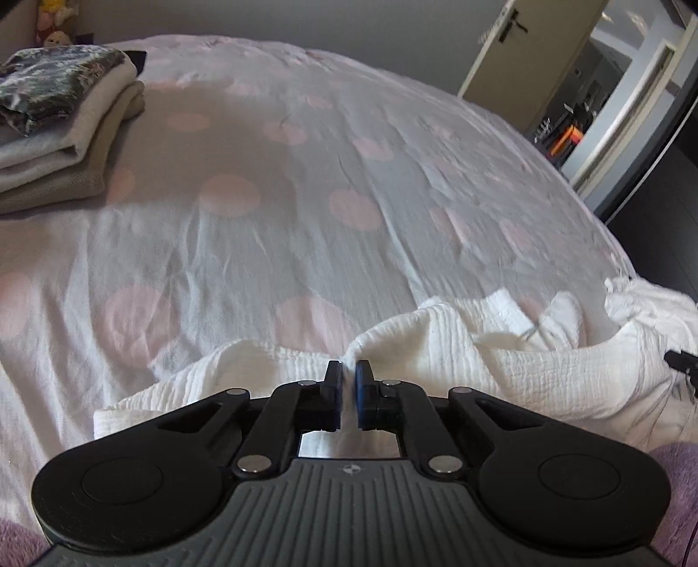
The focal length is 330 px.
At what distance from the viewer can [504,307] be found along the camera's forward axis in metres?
0.331

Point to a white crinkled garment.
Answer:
(502, 362)

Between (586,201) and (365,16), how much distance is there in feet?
5.514

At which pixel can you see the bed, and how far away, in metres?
(306, 175), 0.394 metres

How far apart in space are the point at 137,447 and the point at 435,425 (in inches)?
2.85

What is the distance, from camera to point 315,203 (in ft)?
1.204

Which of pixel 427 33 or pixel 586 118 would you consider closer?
pixel 427 33

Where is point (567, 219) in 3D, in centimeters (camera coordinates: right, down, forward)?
(53.7, -18.0, 66.3)

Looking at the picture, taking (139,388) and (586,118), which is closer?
(139,388)

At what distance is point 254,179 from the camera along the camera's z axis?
14.06 inches

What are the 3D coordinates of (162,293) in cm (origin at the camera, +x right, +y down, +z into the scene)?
(-15.6, 0.2, 23.8)

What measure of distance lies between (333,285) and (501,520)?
269mm

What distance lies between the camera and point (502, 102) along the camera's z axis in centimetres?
168.7

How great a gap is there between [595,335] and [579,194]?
5.633ft

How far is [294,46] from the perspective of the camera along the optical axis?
83.0 centimetres

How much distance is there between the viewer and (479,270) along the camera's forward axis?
39.0 cm

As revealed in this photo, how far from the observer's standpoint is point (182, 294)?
0.245m

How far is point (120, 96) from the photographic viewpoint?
294 mm

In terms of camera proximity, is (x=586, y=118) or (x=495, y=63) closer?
(x=495, y=63)
